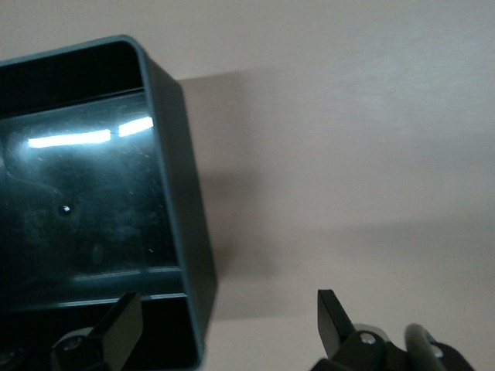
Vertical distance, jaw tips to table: 14cm
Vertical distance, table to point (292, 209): 0cm
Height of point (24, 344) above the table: 6cm
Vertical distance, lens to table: 29cm
